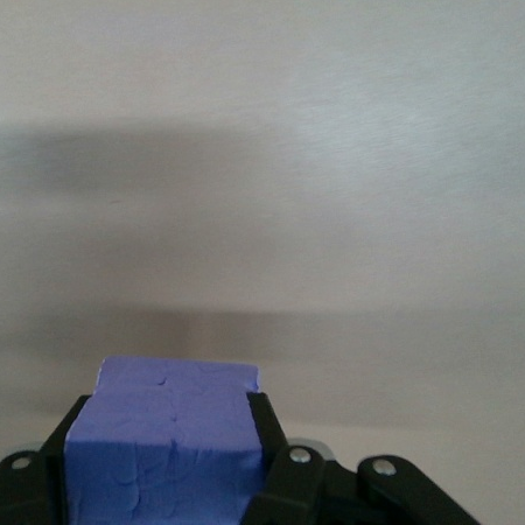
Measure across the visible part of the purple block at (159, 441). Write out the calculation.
Real size: about 4.9 cm
Edges: (67, 441), (258, 441)
Apparent size = 258 - 67 = 191 px
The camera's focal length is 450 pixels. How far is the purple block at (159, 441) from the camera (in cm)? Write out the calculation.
Depth = focal length * real size / apparent size = 450 * 4.9 / 191 = 11.5 cm
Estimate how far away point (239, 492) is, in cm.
11.5
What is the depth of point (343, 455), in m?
0.242
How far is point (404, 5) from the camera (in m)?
0.194
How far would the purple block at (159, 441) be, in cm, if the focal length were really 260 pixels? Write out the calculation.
Depth = focal length * real size / apparent size = 260 * 4.9 / 191 = 6.7 cm
